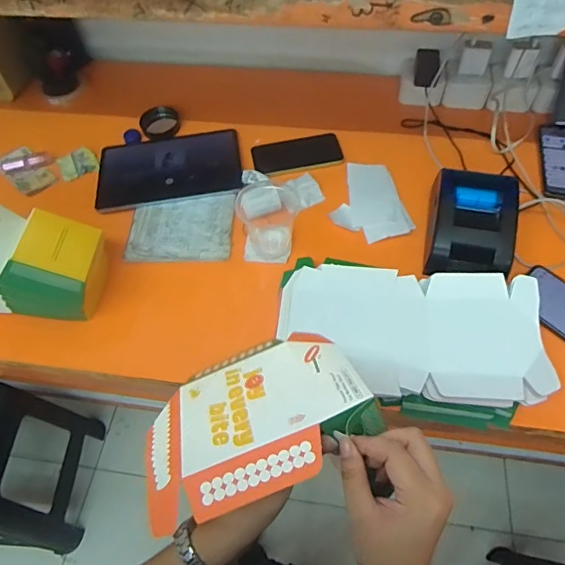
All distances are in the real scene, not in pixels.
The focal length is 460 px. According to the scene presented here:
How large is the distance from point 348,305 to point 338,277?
0.143 ft

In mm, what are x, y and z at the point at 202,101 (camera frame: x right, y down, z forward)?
(-177, -397, 1015)

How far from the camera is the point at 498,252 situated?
625 millimetres

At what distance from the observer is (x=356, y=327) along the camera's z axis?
0.62 metres

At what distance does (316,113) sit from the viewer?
104.8 centimetres

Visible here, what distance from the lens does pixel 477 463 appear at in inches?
50.41

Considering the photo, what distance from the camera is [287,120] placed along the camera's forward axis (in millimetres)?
1061

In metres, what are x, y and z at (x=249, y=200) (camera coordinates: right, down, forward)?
(-0.051, -0.125, 0.708)

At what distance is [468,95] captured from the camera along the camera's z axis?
85.2cm

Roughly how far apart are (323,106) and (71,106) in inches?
20.86

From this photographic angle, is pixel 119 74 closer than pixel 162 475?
No

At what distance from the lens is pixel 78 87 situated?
3.063ft

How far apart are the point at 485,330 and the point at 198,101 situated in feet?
2.50

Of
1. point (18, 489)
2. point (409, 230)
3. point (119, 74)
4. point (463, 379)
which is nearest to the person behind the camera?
point (463, 379)

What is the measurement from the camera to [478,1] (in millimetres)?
493

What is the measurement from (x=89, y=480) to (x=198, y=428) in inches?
44.56

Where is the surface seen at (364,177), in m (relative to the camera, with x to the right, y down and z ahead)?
(0.137, -0.175, 0.772)

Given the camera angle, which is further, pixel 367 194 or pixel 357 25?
pixel 367 194

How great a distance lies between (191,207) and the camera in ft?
2.50

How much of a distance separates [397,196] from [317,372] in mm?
449

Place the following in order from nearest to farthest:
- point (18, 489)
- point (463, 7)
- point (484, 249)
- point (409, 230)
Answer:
point (463, 7)
point (484, 249)
point (409, 230)
point (18, 489)

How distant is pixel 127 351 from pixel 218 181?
0.31 m

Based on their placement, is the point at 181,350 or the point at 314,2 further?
the point at 181,350
